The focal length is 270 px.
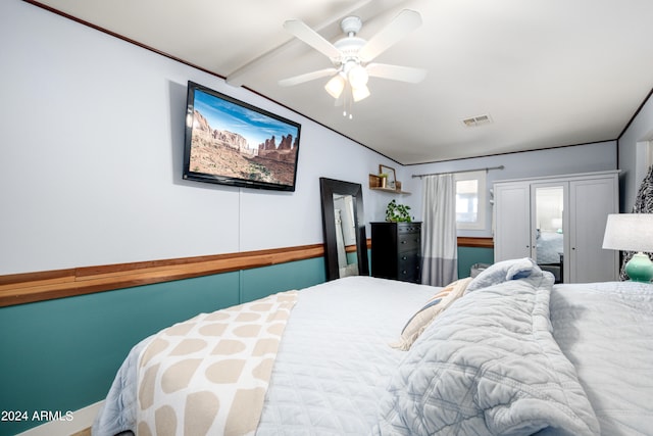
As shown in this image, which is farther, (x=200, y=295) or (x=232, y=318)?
(x=200, y=295)

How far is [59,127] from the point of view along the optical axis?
5.01ft

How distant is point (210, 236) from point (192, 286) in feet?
1.31

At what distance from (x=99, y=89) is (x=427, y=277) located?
4.69m

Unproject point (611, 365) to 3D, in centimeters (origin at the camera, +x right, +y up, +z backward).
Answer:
(74, -38, -71)

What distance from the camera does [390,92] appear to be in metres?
2.44

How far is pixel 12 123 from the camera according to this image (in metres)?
1.40

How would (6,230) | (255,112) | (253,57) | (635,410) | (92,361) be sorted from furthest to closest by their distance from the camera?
(255,112) → (253,57) → (92,361) → (6,230) → (635,410)

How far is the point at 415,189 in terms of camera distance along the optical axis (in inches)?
205

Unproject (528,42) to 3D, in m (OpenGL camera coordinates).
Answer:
(1.28, 1.11, -1.74)

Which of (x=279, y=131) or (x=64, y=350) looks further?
(x=279, y=131)

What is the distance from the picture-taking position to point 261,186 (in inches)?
98.7

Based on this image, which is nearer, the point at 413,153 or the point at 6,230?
the point at 6,230

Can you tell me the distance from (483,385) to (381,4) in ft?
5.64

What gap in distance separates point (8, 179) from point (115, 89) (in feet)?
2.46

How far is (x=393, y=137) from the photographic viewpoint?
367cm

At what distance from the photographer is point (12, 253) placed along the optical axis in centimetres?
139

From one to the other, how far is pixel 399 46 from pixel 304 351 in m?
1.90

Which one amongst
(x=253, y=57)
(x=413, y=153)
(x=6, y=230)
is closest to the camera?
(x=6, y=230)

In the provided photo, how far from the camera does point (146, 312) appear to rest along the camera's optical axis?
1.81 meters

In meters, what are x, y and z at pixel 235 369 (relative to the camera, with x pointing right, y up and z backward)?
(-0.32, -0.54, -0.97)

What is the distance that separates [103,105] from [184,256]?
3.54 ft

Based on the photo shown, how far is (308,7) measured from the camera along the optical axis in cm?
149
